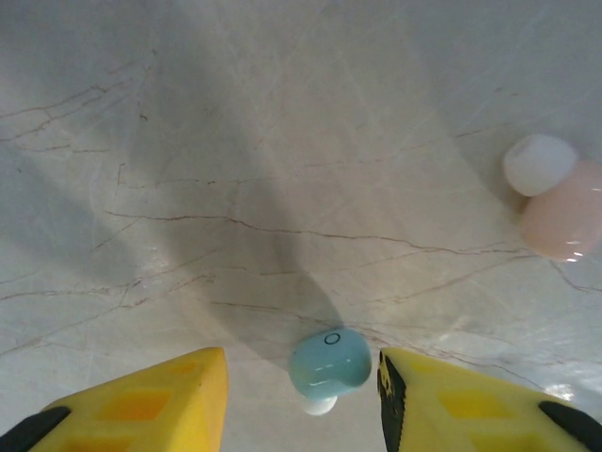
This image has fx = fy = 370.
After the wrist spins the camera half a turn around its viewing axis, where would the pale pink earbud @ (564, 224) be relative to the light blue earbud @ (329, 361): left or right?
left
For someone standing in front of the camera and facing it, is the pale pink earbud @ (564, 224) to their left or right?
left
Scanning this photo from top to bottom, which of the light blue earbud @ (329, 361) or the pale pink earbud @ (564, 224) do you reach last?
the light blue earbud
